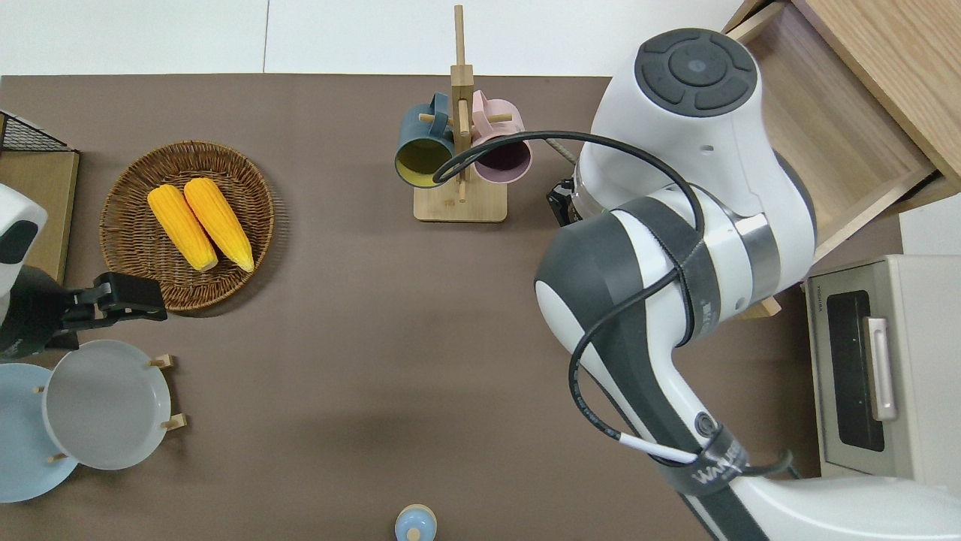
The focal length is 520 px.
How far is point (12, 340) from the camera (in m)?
0.37
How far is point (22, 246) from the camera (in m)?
0.35
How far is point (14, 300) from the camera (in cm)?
36.5
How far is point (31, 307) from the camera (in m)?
0.38
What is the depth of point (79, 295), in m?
0.43
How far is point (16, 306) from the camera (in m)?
0.37
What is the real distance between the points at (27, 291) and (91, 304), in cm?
5.8
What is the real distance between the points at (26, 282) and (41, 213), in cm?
6.3
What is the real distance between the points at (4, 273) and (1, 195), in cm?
5.2
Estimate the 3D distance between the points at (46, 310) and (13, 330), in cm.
2.7
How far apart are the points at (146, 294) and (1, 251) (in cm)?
13.9
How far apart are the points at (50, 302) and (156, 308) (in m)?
0.09
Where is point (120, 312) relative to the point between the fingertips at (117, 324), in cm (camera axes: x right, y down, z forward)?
4.4, -1.7, -5.9
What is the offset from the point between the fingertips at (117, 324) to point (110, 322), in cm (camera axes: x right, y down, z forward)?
4.1, -0.9, -6.7
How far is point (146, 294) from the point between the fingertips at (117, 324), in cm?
8.4
